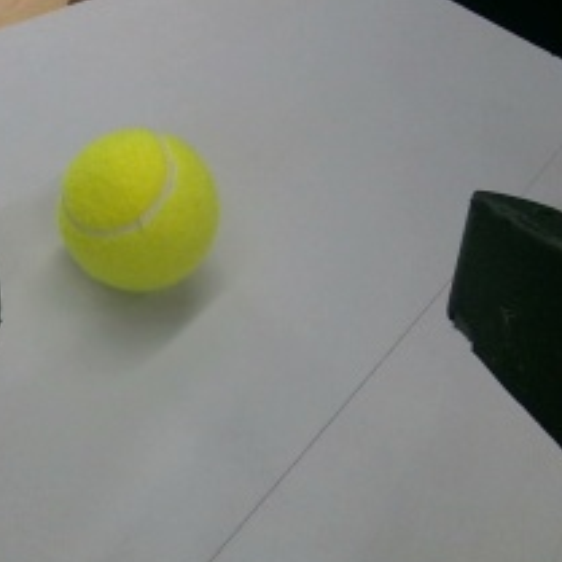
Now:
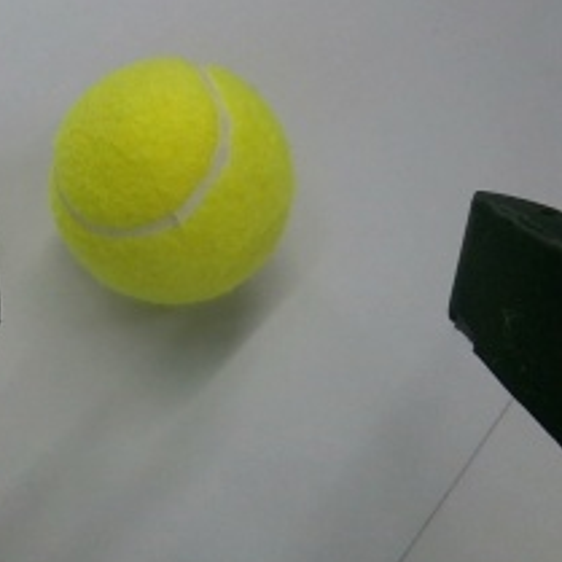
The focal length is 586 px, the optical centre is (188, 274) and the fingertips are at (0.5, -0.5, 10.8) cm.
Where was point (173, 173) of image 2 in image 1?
[140, 193]
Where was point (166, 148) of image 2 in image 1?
[136, 178]
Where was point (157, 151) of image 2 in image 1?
[130, 180]
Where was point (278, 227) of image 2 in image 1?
[208, 235]
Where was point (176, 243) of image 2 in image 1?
[141, 239]
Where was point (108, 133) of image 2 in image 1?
[99, 170]
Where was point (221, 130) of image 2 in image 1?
[170, 170]
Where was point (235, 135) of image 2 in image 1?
[178, 173]
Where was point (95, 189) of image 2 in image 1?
[90, 205]
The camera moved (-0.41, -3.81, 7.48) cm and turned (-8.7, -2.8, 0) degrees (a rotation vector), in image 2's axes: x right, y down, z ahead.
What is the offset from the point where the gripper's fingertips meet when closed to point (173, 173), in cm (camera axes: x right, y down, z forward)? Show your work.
Same point in image 1: (140, 193)
Lens distortion: small
Corrected for the turn = (140, 193) rotated by (8.7, 2.8, 0) degrees = (168, 100)
Disparity in y = 100 - 173 = -73 px
Pixels from centre = 100 - 274 = -174 px
Depth = (focal length * move down - pixels from centre * move ahead) / disparity = (586 * (-3.81) - (-174) * 7.48) / (-73) = (-2232.66 - (-1301.52)) / (-73) = -931.14 / (-73) = 12.8 cm
Right of the camera = (x - centre x) * depth / focal length = (173 - 188) * 12.8 / 586 = -0.3 cm
Down from the camera = (y - centre y) * depth / focal length = (173 - 274) * 12.8 / 586 = -2.2 cm
Offset = (right, down, depth) - fingertips = (-0.3, -2.2, 12.8) - (0.5, -0.5, 10.8) = (-0.8, -1.7, 2.0) cm
If I closed now, would that point be between the fingertips? no
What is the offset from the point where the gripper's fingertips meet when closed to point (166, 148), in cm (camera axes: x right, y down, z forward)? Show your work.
Same point in image 1: (136, 178)
Lens distortion: small
Corrected for the turn = (136, 178) rotated by (8.7, 2.8, 0) degrees = (163, 84)
Disparity in y = 84 - 148 = -64 px
Pixels from centre = 84 - 274 = -190 px
Depth = (focal length * move down - pixels from centre * move ahead) / disparity = (586 * (-3.81) - (-190) * 7.48) / (-64) = (-2232.66 - (-1421.2)) / (-64) = -811.46 / (-64) = 12.7 cm
Right of the camera = (x - centre x) * depth / focal length = (166 - 188) * 12.7 / 586 = -0.5 cm
Down from the camera = (y - centre y) * depth / focal length = (148 - 274) * 12.7 / 586 = -2.7 cm
Offset = (right, down, depth) - fingertips = (-0.5, -2.7, 12.7) - (0.5, -0.5, 10.8) = (-1.0, -2.2, 1.9) cm
If I closed now, would that point be between the fingertips? no
